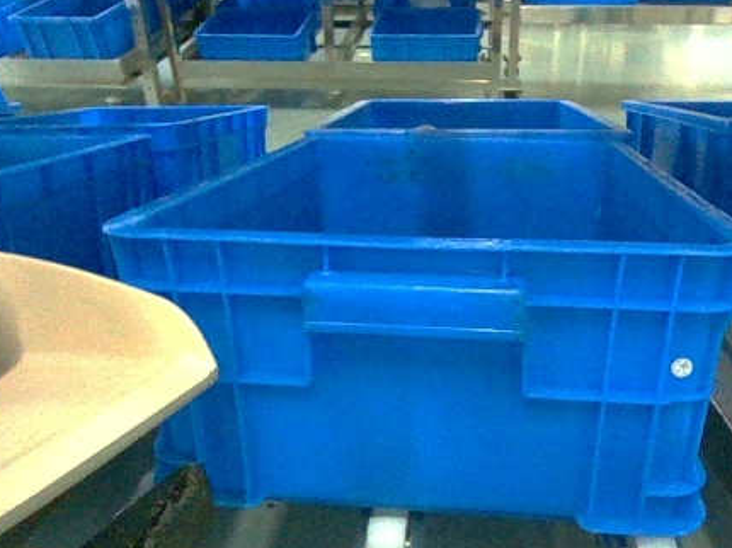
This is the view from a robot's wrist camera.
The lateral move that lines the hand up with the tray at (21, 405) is eighteen centimetres to the left.
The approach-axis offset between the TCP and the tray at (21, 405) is sixteen centimetres.
